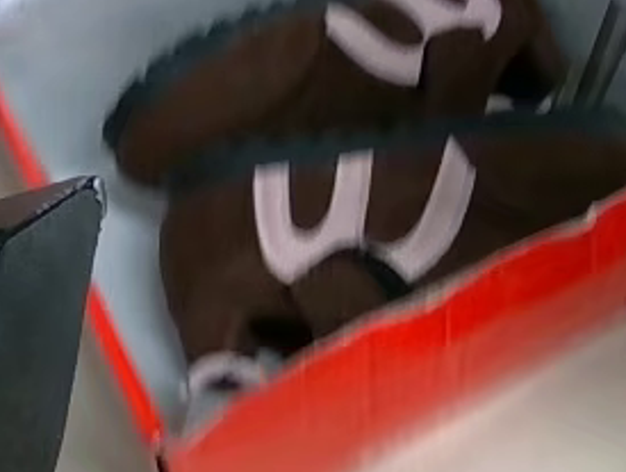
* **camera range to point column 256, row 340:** 0.262m
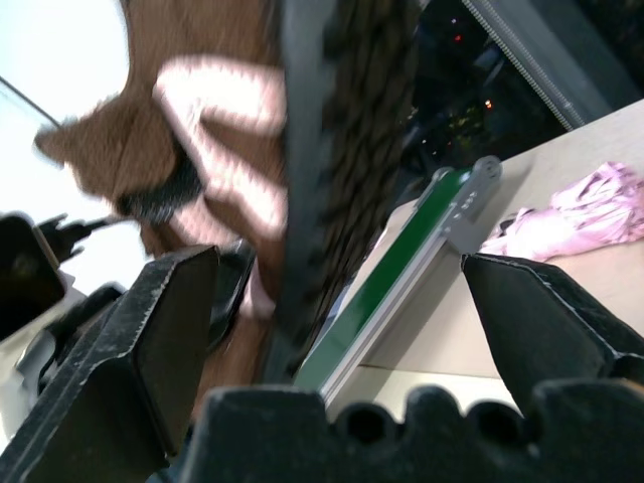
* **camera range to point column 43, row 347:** 0.130m
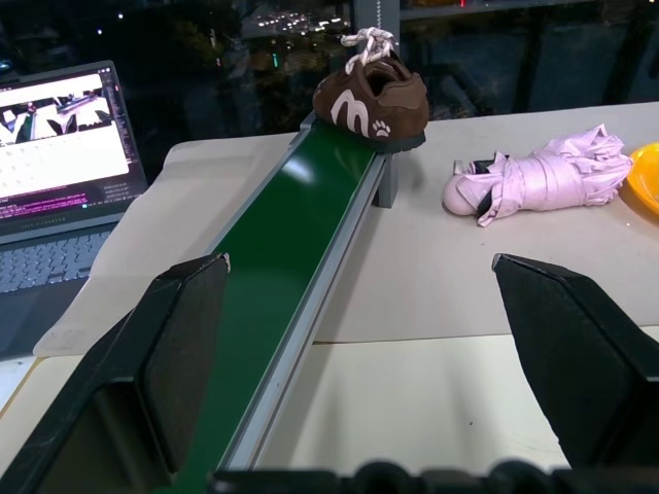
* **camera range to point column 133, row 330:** 0.067m
